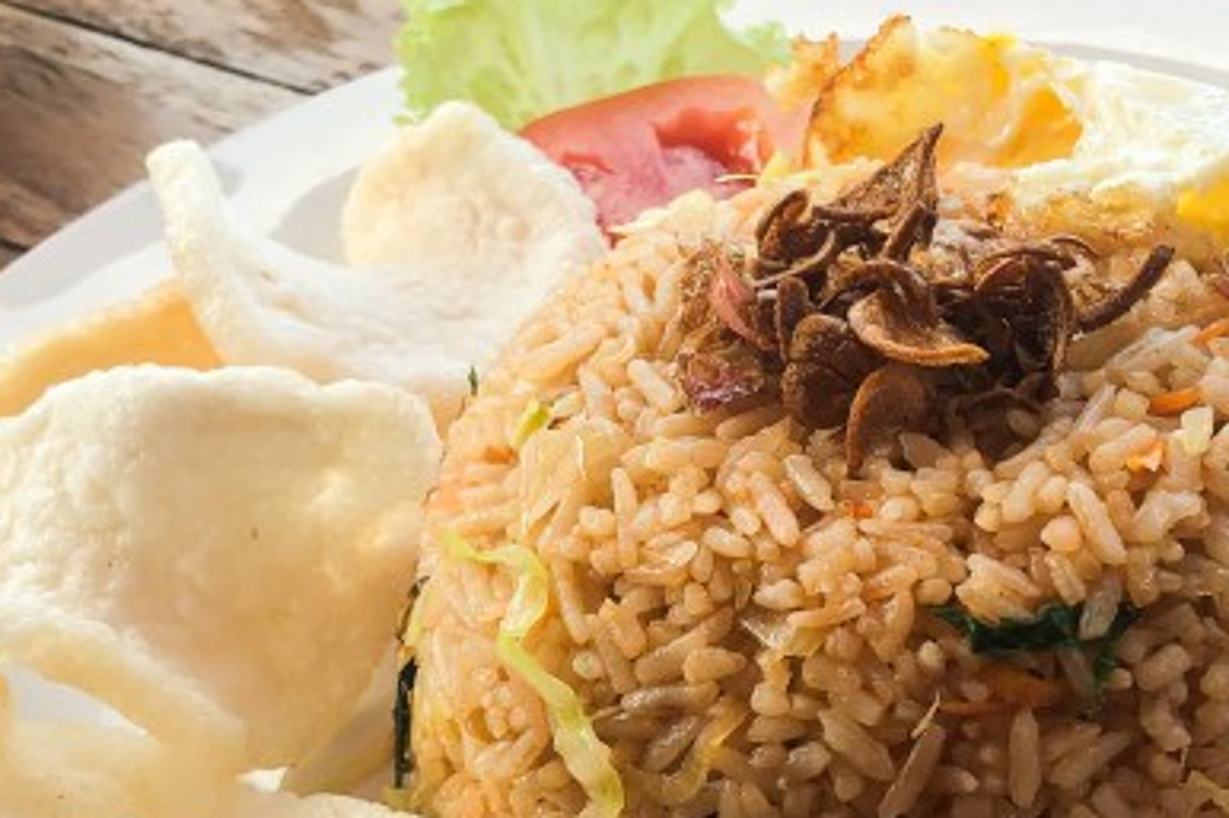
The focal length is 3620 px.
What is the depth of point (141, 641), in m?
0.383
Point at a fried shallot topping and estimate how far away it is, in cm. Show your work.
Position in the image: (889, 310)
Endpoints: (692, 329), (1163, 272)
Size in pixels = √((1163 - 692)² + (329 - 272)²) = 474 px
Real size ≈ 5.0 cm
Distance from the camera = focal length · real size / size in pixels = 3620 · 5.0 / 474 = 38.2 cm
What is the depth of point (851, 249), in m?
0.381
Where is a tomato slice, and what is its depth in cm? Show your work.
Position in the image: (660, 141)
Endpoints: (546, 157), (778, 119)
Size in pixels = √((778 - 546)² + (157 - 119)²) = 235 px
Real size ≈ 3.2 cm
Distance from the camera = focal length · real size / size in pixels = 3620 · 3.2 / 235 = 49.3 cm
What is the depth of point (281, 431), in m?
0.393
